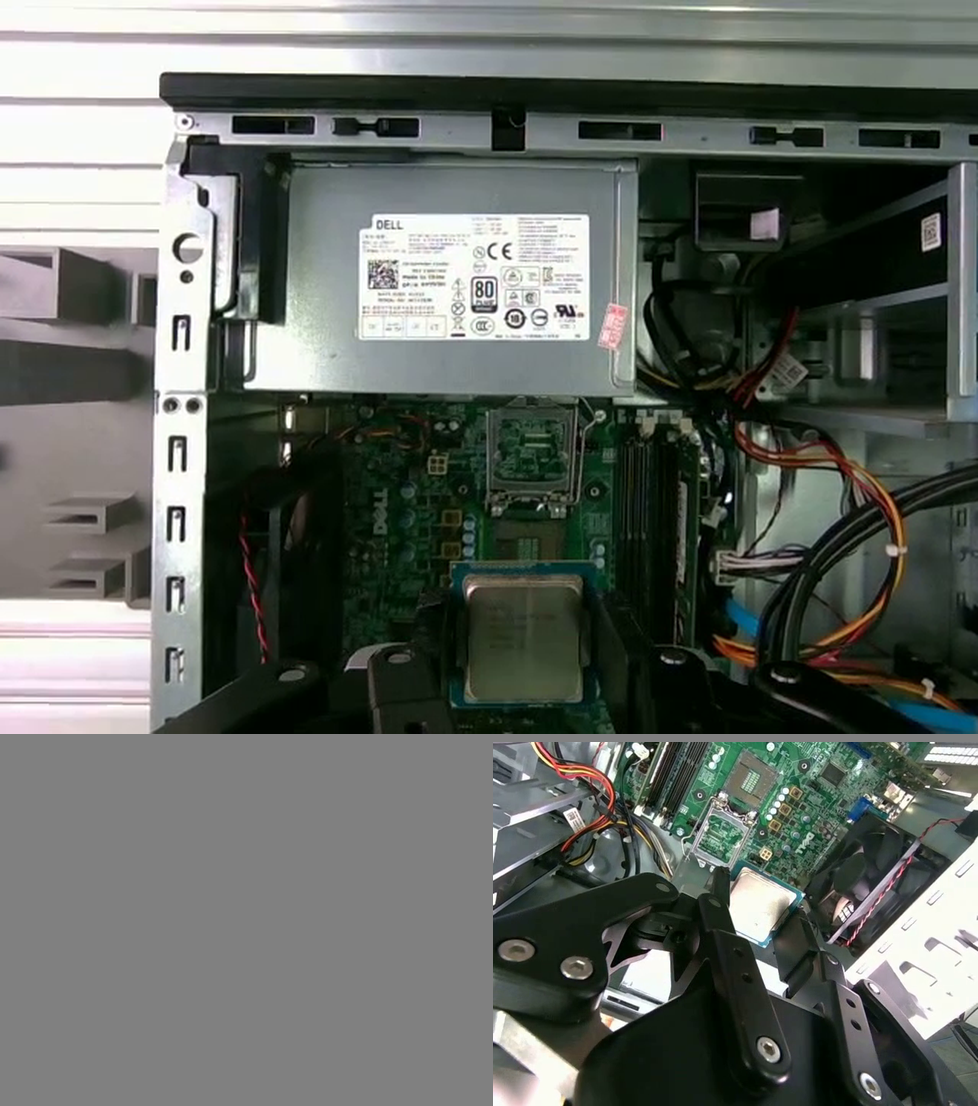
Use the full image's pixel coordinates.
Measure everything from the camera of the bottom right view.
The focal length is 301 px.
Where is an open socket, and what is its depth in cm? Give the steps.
Location: (753, 777)
Edge pixels: (732, 770), (770, 789)
Size in the image = √((770 − 732)² + (789 − 770)²) = 42 px
Physical size ≈ 4.1 cm
Depth = focal length × physical size ÷ size in the image = 301 × 4.1 ÷ 42 = 29.4 cm
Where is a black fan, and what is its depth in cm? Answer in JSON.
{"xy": [864, 870], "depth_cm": 22.4}
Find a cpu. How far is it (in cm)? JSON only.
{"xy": [758, 904], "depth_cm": 14.8}
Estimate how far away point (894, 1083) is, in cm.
9.3
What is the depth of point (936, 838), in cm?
19.9
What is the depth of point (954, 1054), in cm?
191.2
